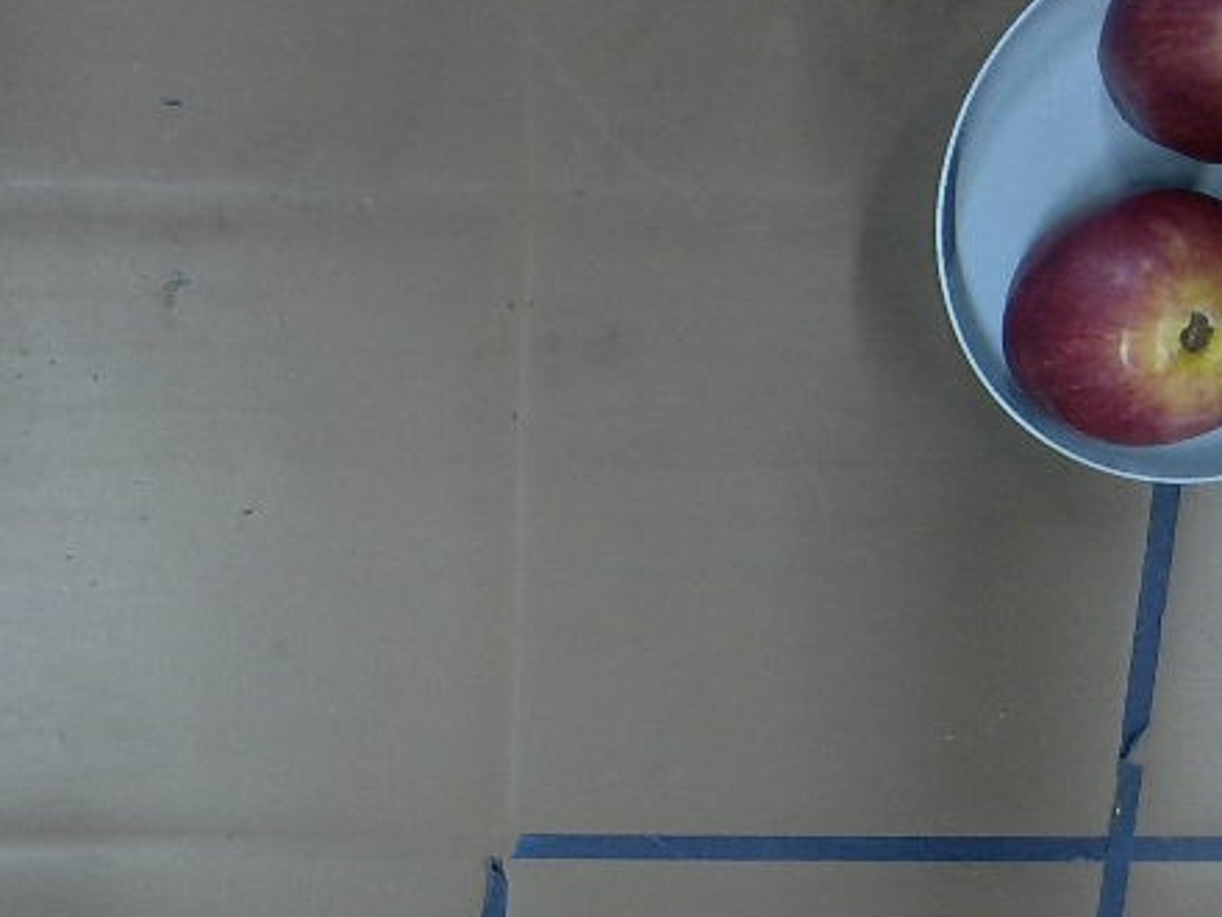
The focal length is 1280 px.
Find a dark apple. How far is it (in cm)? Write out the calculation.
Location: (1140, 332)
Edge pixels: (1087, 214), (1194, 434)
Size in pixels = sqrt((1194 - 1087)^2 + (434 - 214)^2) = 245 px
Real size ≈ 7.5 cm
Distance = focal length * real size / size in pixels = 1280 * 7.5 / 245 = 39.2 cm
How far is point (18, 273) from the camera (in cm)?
44.0
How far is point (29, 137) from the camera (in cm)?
43.2
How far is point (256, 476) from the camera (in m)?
0.456
